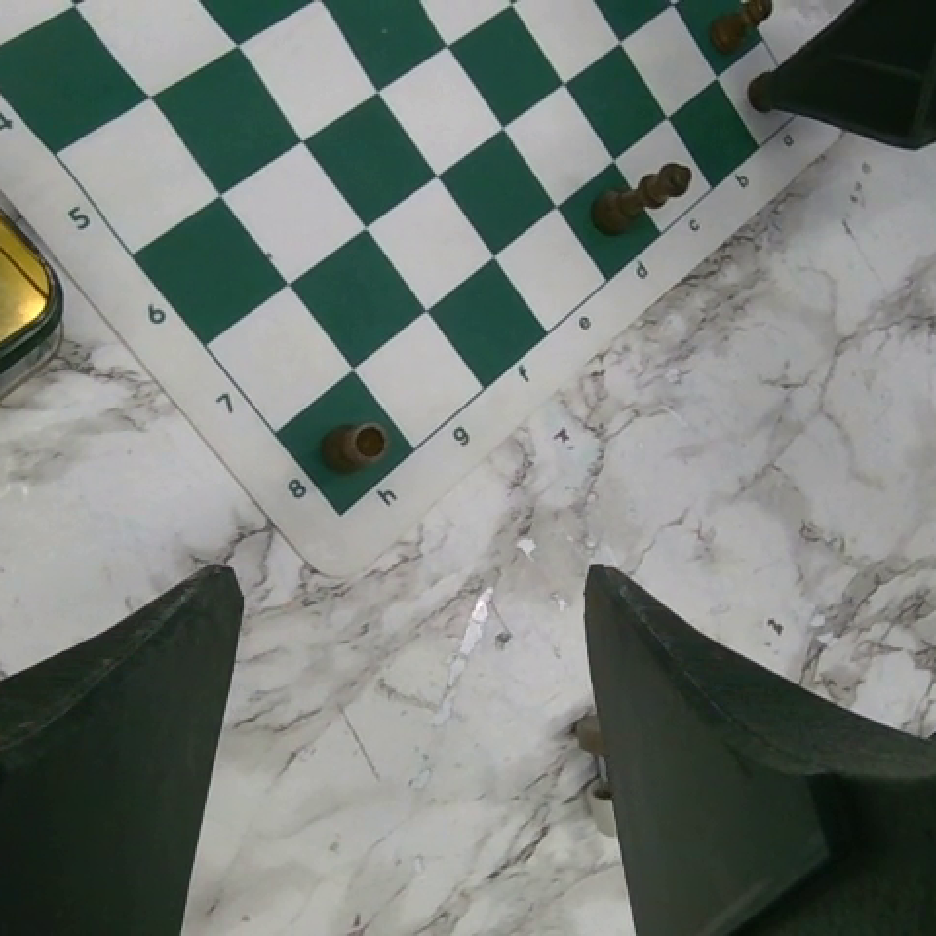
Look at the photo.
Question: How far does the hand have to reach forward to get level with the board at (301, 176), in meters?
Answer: Looks like 0.193 meters.

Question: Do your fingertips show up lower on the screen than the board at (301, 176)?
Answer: Yes.

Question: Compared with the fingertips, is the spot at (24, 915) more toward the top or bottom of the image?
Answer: The spot at (24, 915) is closer to the bottom edge than the fingertips.

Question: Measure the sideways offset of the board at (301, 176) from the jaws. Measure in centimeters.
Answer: Around 4.4 centimeters to the left.

